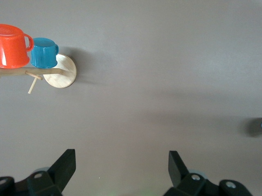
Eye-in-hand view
Input: left/right distance from the fingertips to the teal mug located at <43, 53>
Output: 24.4cm left to line up with the teal mug located at <43, 53>.
Input: Tool tip moves 20cm along its heading. Still short of the teal mug located at <43, 53> afterwards?
Output: yes
Input: Fingertips to the orange mug located at <12, 46>: how far?
Output: approx 33.4cm
Input: Homework: in the wrist camera image, how far above or below the gripper axis is the teal mug located at <43, 53>?
Output: Nudge it 16.9cm up.
